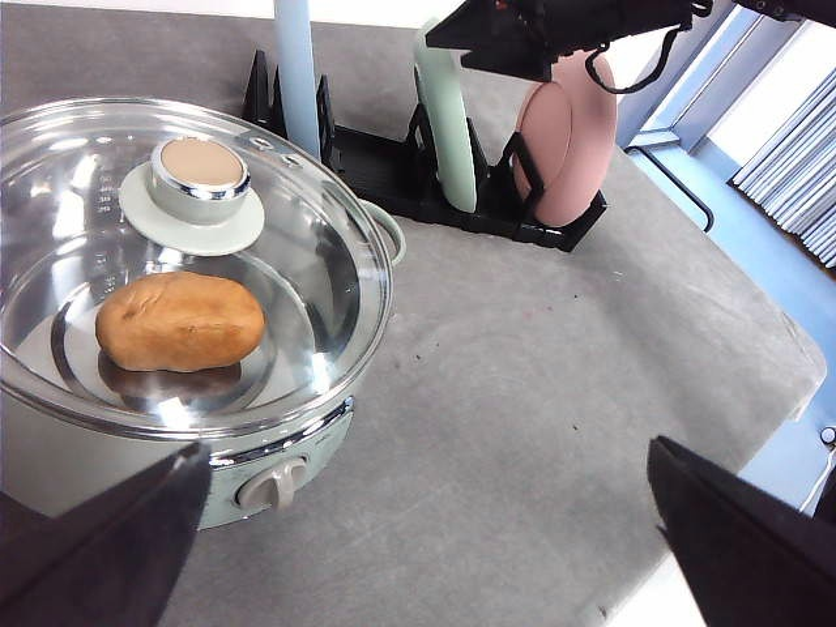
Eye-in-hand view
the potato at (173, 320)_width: 0.061m.
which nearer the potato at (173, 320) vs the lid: The potato.
